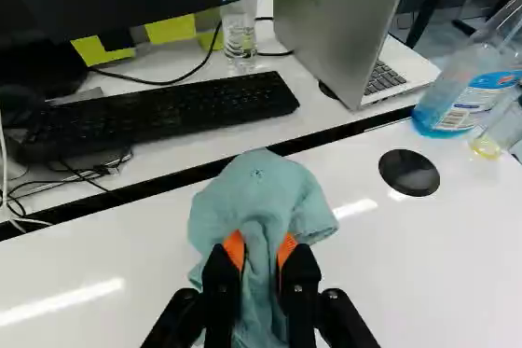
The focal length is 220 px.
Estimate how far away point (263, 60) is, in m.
0.481
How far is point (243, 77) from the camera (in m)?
0.419
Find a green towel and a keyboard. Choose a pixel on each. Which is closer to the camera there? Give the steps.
Green towel: at (255, 189), depth ≈ 14.0 cm
Keyboard: at (161, 115), depth ≈ 35.7 cm
Depths: 14.0 < 35.7
Closer to the camera: green towel
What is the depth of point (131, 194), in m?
0.334
